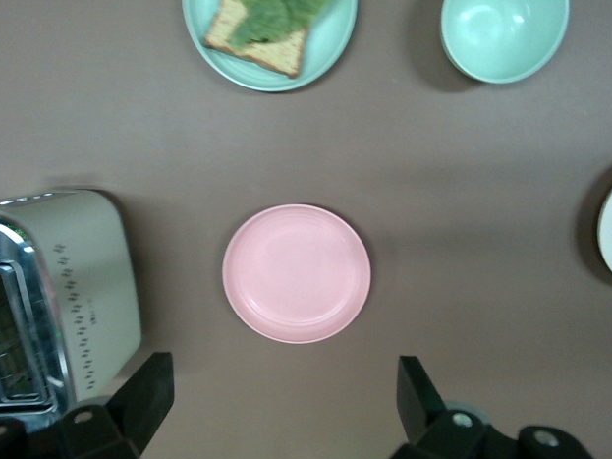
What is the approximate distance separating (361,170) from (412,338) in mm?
257

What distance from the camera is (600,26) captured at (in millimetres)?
454

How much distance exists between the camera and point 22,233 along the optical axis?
352 millimetres

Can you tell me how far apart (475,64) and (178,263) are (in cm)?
46.4

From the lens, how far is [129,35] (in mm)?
472

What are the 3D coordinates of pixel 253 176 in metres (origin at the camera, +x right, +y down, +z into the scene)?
(-0.069, -0.070, 0.508)

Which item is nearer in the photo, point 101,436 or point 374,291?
point 101,436

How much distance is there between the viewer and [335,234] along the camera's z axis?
51.6 centimetres

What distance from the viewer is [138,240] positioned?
531 mm

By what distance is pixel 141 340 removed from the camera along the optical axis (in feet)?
1.857

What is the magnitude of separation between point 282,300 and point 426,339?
0.721 feet

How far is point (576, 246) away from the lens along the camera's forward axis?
1.692 ft

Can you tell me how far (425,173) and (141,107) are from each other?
37.8 centimetres

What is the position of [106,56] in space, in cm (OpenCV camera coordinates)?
(-25.0, -21.7, 47.8)

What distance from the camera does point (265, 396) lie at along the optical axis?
583mm

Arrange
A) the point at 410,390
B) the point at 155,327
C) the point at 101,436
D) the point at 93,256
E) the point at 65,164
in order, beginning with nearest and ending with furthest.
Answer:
1. the point at 101,436
2. the point at 410,390
3. the point at 93,256
4. the point at 65,164
5. the point at 155,327

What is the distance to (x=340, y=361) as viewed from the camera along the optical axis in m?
0.566

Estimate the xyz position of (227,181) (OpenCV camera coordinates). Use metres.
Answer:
(-0.105, -0.064, 0.510)

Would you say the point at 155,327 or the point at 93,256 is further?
the point at 155,327

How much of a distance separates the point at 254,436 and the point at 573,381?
0.495 metres

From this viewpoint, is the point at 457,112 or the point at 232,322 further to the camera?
the point at 232,322

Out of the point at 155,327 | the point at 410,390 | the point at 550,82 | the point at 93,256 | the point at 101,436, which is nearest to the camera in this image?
the point at 101,436

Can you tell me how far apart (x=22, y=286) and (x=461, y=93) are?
20.81 inches
